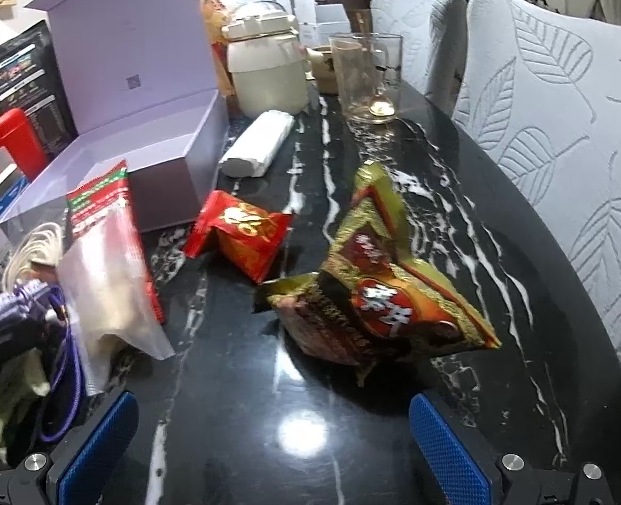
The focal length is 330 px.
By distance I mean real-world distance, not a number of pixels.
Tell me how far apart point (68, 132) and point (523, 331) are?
0.589 metres

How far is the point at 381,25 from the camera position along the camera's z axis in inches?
28.02

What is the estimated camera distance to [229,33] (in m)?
0.339

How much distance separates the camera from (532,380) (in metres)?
0.134

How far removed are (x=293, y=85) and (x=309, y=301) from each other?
0.347 m

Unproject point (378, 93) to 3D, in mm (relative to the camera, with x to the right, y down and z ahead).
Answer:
(82, -186, 348)

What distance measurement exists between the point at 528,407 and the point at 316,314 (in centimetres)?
11.8

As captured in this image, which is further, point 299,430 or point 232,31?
point 232,31

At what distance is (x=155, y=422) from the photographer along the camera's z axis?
13.5 cm

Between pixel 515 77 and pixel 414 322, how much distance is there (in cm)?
37.2

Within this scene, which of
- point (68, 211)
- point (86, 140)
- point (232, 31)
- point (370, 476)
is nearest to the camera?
point (370, 476)

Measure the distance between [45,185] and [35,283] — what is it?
23.0cm

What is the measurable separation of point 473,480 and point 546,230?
9.15 inches

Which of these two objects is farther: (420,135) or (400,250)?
(420,135)

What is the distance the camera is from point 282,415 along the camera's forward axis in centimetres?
13.7

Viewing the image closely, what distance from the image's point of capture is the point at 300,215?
0.811 feet

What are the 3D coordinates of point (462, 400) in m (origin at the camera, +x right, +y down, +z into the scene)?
(0.074, 0.067, 0.133)

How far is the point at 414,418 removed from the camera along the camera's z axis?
0.342 ft

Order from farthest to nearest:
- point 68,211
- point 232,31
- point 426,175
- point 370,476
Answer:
point 232,31 → point 426,175 → point 68,211 → point 370,476

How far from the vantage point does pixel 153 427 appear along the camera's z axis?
13.3 centimetres

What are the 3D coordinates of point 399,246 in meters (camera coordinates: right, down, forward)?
(0.033, -0.003, 0.118)

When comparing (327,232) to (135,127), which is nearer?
(327,232)

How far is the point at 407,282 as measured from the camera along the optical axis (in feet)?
0.365
